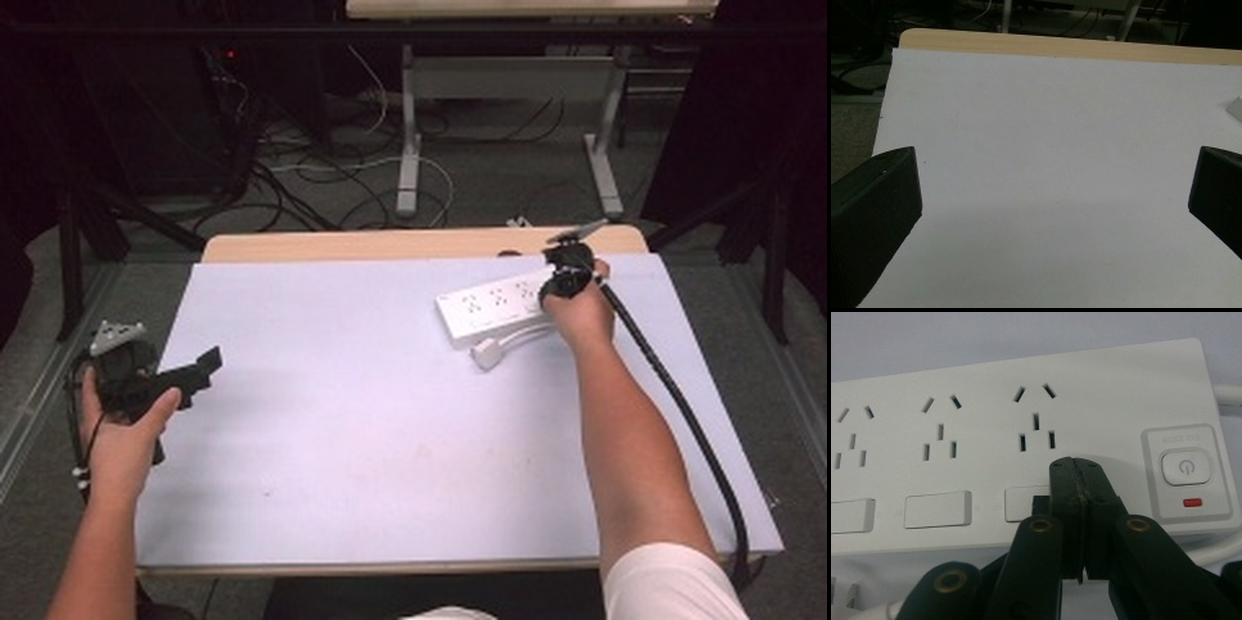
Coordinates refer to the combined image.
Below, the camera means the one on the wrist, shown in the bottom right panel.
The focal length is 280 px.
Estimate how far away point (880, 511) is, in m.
0.121
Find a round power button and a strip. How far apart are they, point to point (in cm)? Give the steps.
Round power button: at (1184, 468), depth ≈ 10.8 cm
Strip: at (988, 433), depth ≈ 12.4 cm
Gap across the image ≈ 8.1 cm
Depth gap = 12.4 - 10.8 = 1.6 cm
Straight-line distance = √(gap across the image² + depth gap²) = √(8.1² + 1.6²) = 8.3 cm
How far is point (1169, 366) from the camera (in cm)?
12.2
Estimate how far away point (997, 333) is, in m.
0.168
